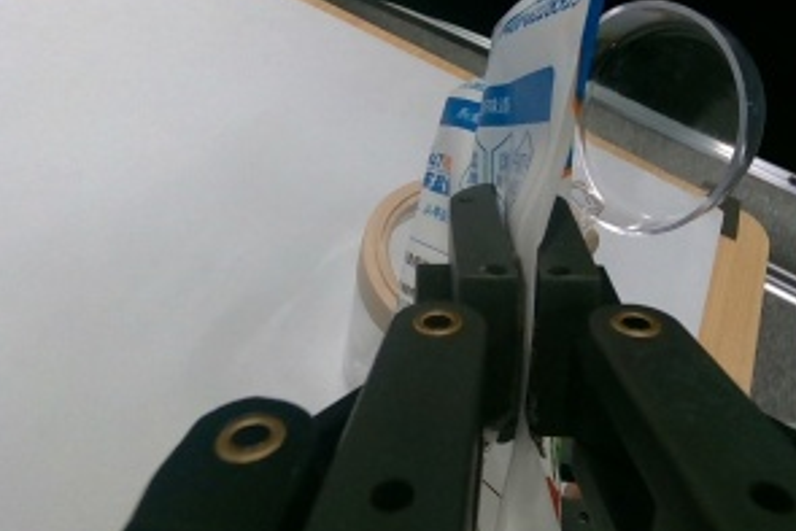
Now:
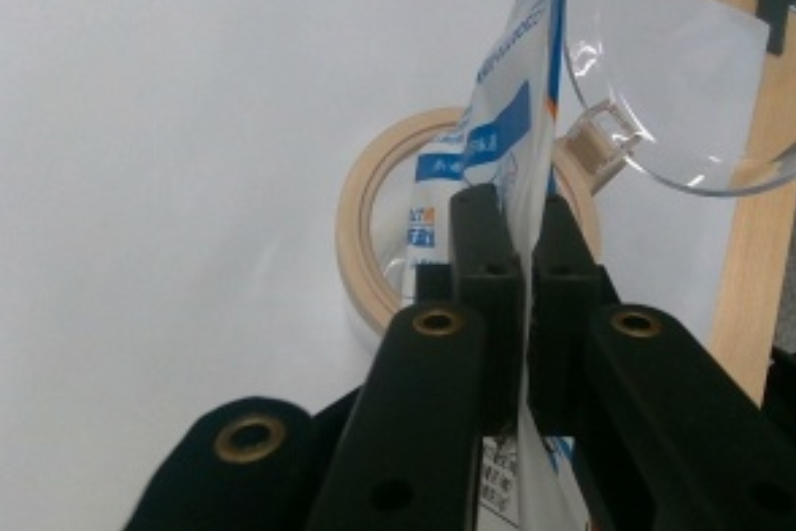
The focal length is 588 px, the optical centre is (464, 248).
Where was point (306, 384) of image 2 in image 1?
hidden
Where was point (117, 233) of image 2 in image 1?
[165, 273]
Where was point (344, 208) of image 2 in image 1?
[374, 225]
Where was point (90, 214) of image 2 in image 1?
[148, 255]
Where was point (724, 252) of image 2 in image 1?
hidden
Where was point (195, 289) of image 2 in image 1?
[218, 327]
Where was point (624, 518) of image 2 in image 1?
on the gripper
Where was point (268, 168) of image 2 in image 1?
[302, 247]
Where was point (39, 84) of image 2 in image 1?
[138, 160]
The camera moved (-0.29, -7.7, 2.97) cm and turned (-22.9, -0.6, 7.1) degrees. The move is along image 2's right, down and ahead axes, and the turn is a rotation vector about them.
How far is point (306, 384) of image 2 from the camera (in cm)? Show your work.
In image 1: hidden, so can't triangulate
Depth ≈ 24.2 cm
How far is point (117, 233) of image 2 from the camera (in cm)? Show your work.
In image 1: (165, 273)
Lens distortion: small
Without the rotation = (165, 273) rotated by (22.9, 0.6, -7.1) degrees = (148, 70)
Disparity in y = 70 - 233 = -163 px
Pixels from centre = 70 - 248 = -178 px
Depth = (focal length · move down - pixels from centre · move ahead) / disparity = (588 · (-7.7) - (-178) · 2.97) / (-163) = (-4527.6 - (-528.66)) / (-163) = -3998.94 / (-163) = 24.5 cm
